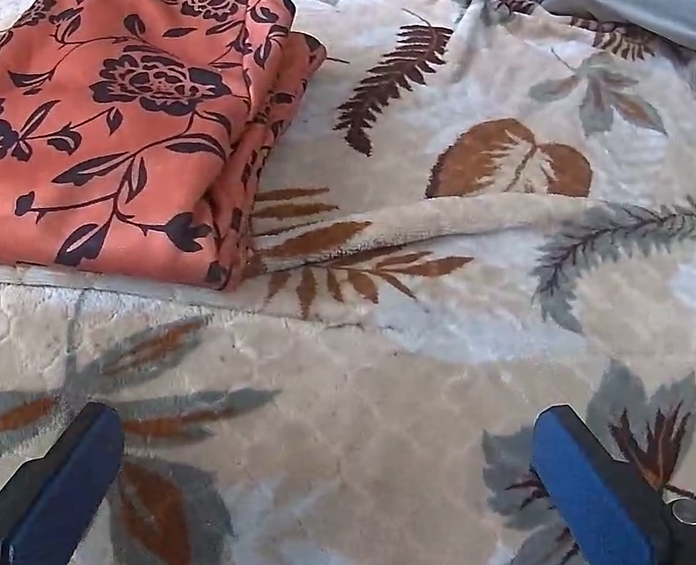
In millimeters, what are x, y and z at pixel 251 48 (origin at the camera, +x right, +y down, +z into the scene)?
(-62, -151, 290)

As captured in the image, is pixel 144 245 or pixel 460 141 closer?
pixel 144 245

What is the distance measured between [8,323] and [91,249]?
71mm

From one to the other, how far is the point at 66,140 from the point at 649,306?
36.1 cm

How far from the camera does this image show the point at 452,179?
333 millimetres

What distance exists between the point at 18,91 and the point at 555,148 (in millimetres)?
395

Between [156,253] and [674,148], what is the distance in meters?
0.472

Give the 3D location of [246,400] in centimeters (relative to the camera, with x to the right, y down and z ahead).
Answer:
(-4.5, 5.4, 21.6)

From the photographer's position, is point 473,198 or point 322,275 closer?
point 322,275

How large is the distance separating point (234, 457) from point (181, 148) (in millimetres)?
144

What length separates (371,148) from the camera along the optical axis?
0.341 m

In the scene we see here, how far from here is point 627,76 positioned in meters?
0.457

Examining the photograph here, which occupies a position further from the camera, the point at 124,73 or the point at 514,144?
the point at 514,144

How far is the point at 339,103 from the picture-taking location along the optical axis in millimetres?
366

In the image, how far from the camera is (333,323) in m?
0.244

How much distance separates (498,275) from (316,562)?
18.5 cm

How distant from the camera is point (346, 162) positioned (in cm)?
32.9

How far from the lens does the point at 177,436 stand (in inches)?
7.95

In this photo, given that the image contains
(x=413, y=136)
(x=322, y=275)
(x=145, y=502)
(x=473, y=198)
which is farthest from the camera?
(x=413, y=136)

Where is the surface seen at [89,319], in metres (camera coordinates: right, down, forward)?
(-0.126, 0.019, 0.217)

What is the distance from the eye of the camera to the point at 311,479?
20.1 centimetres

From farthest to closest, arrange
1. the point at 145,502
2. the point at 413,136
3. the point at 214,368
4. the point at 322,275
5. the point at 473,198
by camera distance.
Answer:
1. the point at 413,136
2. the point at 473,198
3. the point at 322,275
4. the point at 214,368
5. the point at 145,502

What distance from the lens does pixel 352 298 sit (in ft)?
0.833
